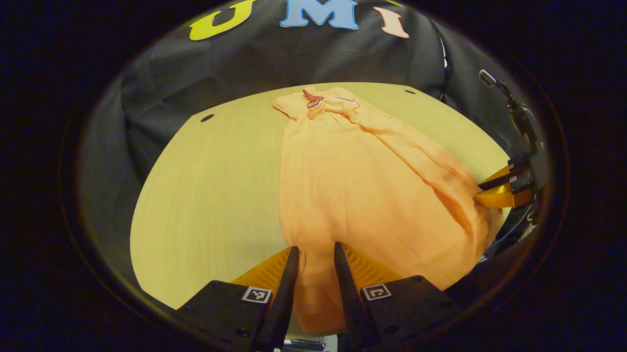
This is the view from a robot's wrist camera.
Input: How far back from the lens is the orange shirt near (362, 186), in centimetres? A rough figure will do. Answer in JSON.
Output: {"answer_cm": 20}
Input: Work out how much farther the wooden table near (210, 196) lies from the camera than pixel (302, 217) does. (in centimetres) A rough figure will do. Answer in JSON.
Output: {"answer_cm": 3}
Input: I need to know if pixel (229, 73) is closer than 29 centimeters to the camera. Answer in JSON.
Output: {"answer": false}
